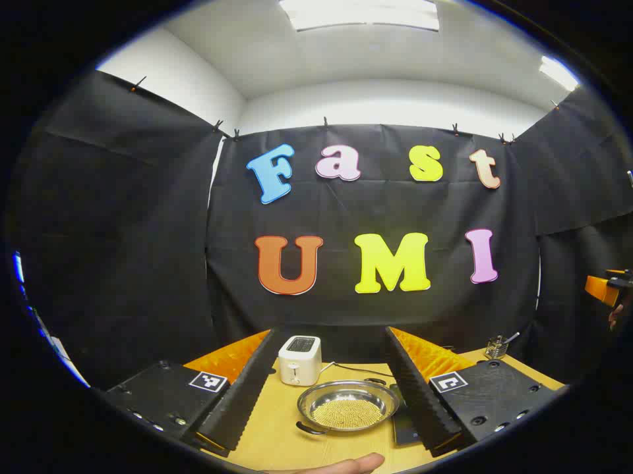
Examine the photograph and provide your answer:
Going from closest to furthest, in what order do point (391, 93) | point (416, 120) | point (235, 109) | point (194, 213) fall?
point (194, 213), point (416, 120), point (391, 93), point (235, 109)

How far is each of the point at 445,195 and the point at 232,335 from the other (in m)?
1.366

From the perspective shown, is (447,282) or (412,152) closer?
(447,282)

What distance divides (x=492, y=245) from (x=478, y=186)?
381 millimetres

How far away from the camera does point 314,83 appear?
165.0 centimetres

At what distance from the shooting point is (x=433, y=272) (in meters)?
0.861

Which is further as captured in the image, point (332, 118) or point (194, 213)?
point (332, 118)

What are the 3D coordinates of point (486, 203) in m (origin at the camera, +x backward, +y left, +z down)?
(-0.848, -0.910, -0.217)

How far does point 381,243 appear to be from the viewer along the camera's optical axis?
0.937 meters

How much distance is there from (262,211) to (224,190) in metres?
0.275

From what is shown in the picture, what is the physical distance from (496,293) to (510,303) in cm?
14.3

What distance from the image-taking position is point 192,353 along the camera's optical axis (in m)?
0.714

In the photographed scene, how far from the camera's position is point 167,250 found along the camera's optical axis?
2.485 feet

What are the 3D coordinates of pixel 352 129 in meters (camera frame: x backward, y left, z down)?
(-1.059, -0.192, -0.710)

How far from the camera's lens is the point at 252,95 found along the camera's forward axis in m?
1.747

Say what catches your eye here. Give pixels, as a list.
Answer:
- wooden table (275,430)

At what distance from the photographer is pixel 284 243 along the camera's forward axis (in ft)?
3.229

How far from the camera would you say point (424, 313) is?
814 mm
